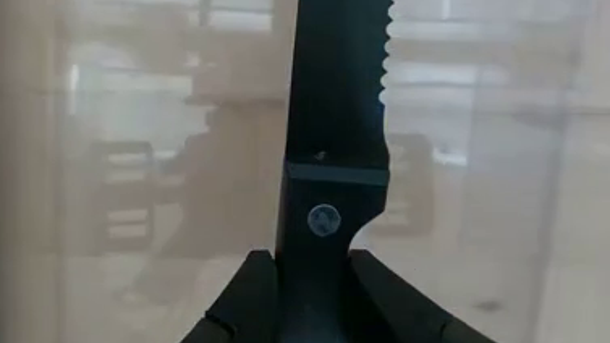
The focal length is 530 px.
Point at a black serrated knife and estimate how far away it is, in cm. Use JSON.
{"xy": [335, 154], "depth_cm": 9.6}
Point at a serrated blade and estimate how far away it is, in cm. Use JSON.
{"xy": [335, 114], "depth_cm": 9.5}
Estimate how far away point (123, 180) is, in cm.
14.8
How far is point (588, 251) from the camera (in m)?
0.156
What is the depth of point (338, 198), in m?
0.093
